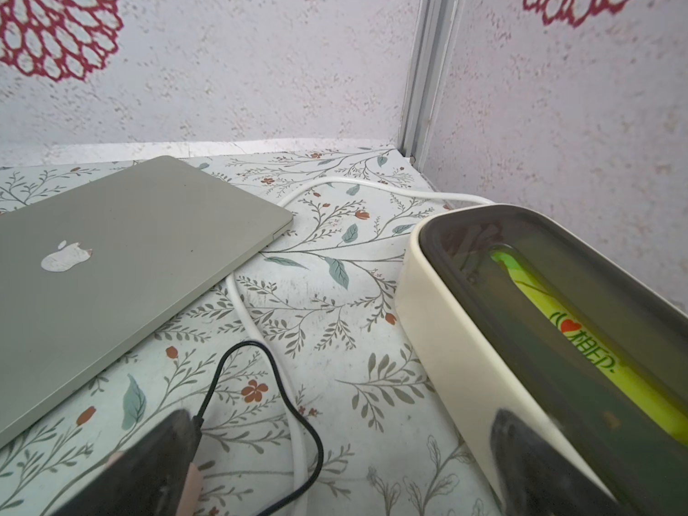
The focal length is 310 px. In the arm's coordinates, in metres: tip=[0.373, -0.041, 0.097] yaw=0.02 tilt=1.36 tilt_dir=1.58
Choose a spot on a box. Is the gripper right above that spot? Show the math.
Box: at (453, 328)
Spot straight below the gripper: (337, 515)
Gap right in the picture ≈ 0.057 m
Gap up in the picture ≈ 0.060 m
Picture right, in the arm's axes = (cos(yaw), sin(yaw)) = (cos(0.02), sin(0.02)) = (1.000, 0.020)
Picture up, in the arm's axes = (-sin(yaw), cos(yaw)) = (-0.020, 1.000)
Move = gap right × picture right + gap up × picture up = 0.057 × (1.000, 0.020) + 0.060 × (-0.020, 1.000) = (0.056, 0.061) m
New position = tip + move = (0.373, -0.041) + (0.056, 0.061) = (0.429, 0.020) m
Length of the move = √(0.056² + 0.061²) = 0.083 m
Lined up (within 0.02 m)? 0.083 ≥ 0.02, so no
